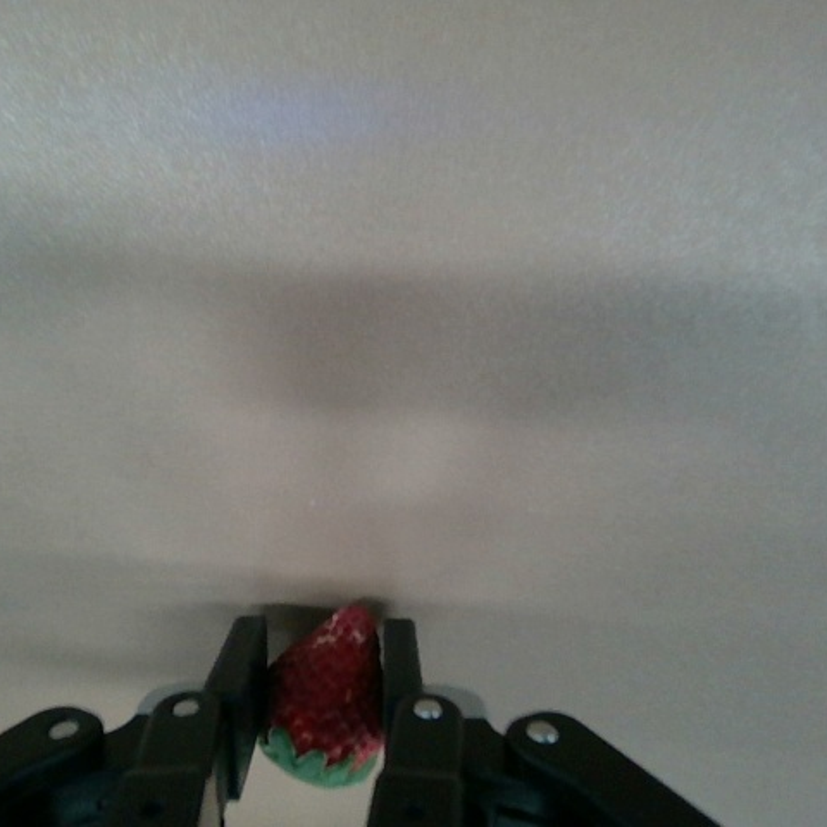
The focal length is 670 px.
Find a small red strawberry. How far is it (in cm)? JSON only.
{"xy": [324, 688], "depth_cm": 13.9}
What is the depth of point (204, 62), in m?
0.129
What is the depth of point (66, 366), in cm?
14.3
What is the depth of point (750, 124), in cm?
13.3
